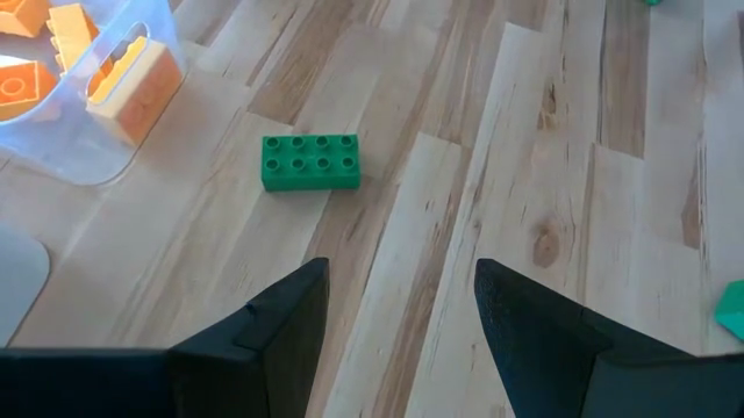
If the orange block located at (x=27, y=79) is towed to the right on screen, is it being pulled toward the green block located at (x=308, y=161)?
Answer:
Yes
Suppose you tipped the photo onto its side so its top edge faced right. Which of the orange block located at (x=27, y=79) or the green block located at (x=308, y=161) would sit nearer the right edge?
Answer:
The orange block
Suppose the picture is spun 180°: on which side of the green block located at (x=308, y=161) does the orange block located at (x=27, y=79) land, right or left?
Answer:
Right
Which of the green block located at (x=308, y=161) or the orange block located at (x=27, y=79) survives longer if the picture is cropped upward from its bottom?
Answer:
The orange block
